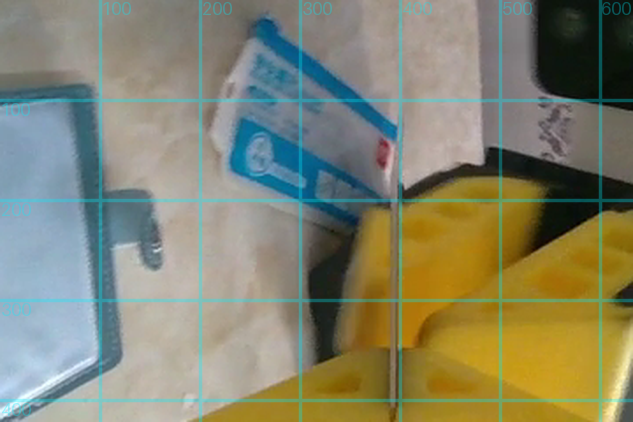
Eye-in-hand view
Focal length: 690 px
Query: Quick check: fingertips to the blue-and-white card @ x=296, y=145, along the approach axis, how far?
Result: ~25.3 centimetres
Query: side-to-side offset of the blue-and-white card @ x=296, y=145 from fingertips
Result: 4.9 centimetres left
